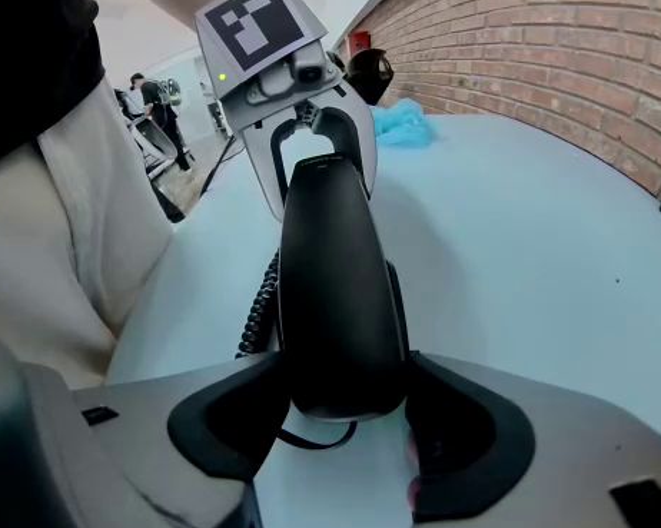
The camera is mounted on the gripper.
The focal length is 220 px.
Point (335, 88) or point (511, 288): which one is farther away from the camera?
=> Point (335, 88)
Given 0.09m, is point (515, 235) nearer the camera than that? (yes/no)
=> No
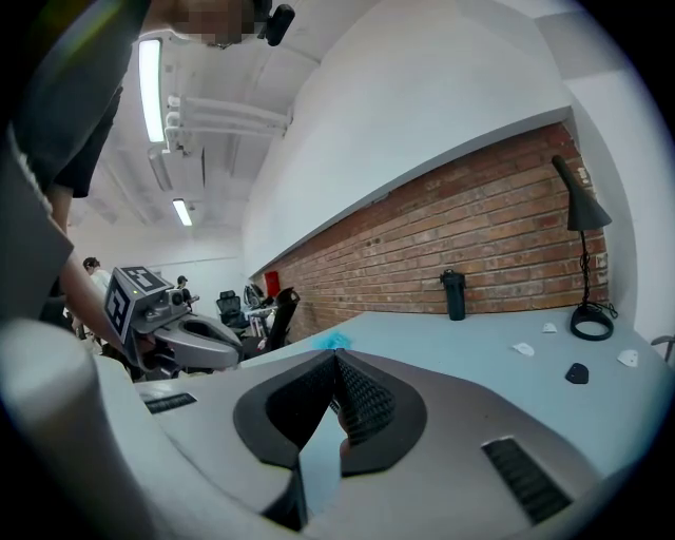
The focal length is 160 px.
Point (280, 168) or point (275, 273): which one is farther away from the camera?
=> Point (275, 273)
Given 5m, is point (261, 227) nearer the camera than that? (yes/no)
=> Yes
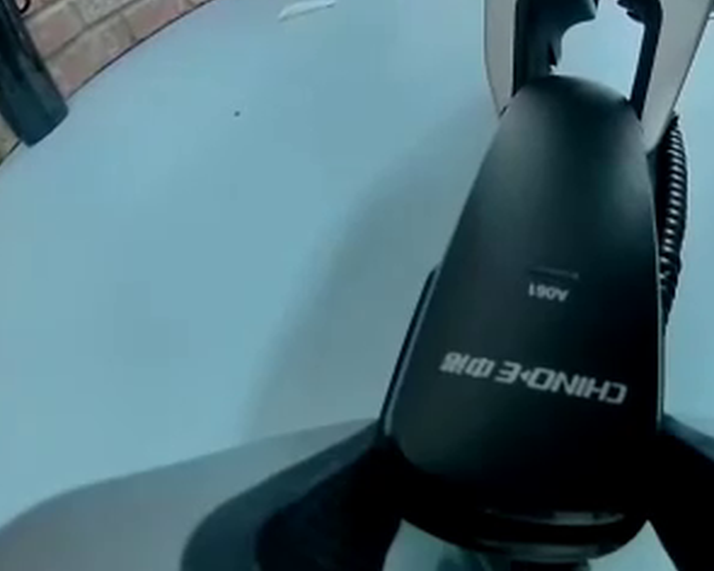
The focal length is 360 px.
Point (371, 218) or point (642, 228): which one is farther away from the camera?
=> Point (371, 218)
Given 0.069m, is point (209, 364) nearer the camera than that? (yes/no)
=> No
